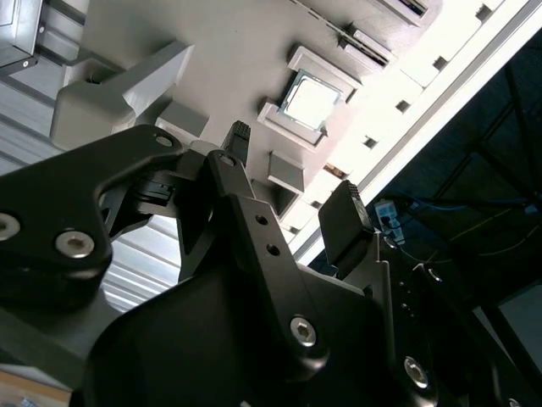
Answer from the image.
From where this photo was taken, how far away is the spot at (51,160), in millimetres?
Somewhere near 79 millimetres.
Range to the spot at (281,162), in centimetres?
I'd estimate 29.2 centimetres.
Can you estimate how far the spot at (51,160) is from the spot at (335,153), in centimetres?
About 25.2 centimetres apart.
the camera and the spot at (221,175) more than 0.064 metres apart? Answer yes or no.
yes
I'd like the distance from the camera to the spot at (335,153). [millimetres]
Close to 302 millimetres.
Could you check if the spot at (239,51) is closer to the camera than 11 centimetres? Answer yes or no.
no
